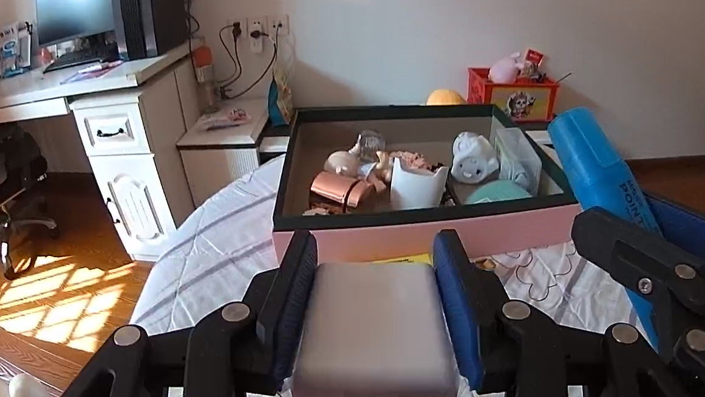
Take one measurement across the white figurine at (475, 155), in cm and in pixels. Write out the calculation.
Physical size ~ 5.7 cm
Edge pixels: (473, 183), (478, 134)
Apparent size = sqrt((478 - 473)**2 + (183 - 134)**2) = 49 px
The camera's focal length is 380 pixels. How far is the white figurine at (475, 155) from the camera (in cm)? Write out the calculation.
Distance from the camera = focal length * physical size / apparent size = 380 * 5.7 / 49 = 44.2 cm
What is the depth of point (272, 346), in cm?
7.0
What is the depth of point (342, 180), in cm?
35.8
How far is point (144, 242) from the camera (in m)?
1.171
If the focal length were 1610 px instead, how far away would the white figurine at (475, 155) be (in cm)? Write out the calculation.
Distance from the camera = focal length * physical size / apparent size = 1610 * 5.7 / 49 = 187.3 cm
